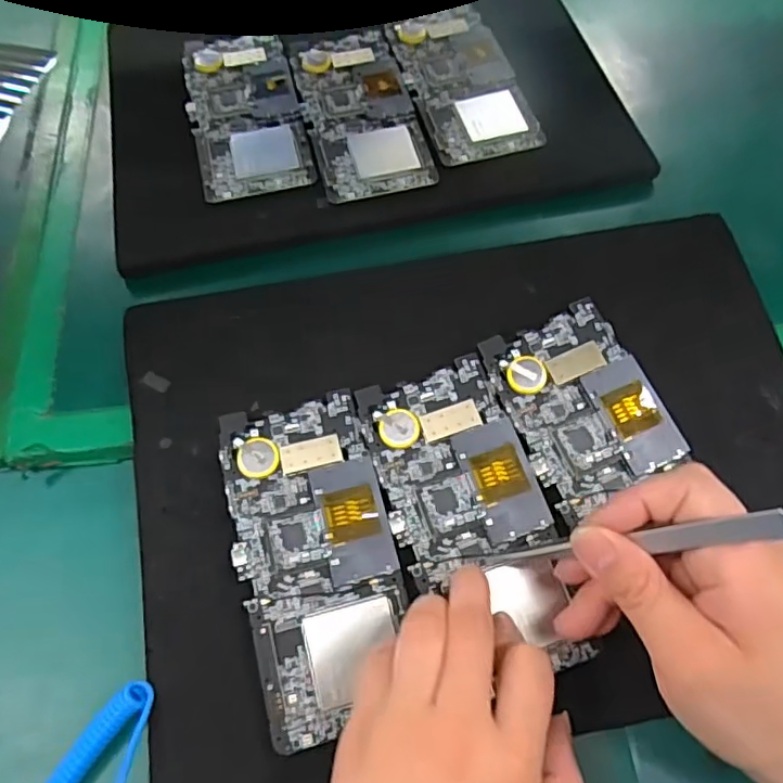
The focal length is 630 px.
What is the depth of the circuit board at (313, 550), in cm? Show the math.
Endpoints: (264, 414), (336, 739)
Real size ≈ 15.8 cm
Apparent size = √((336 − 264)² + (739 − 414)²) = 333 px
Distance from the camera = focal length × real size ÷ apparent size = 630 × 15.8 ÷ 333 = 29.9 cm
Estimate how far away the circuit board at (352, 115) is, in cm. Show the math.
Endpoints: (337, 31), (384, 196)
Real size ≈ 11.5 cm
Apparent size = √((384 − 337)² + (196 − 31)²) = 172 px
Distance from the camera = focal length × real size ÷ apparent size = 630 × 11.5 ÷ 172 = 42.1 cm
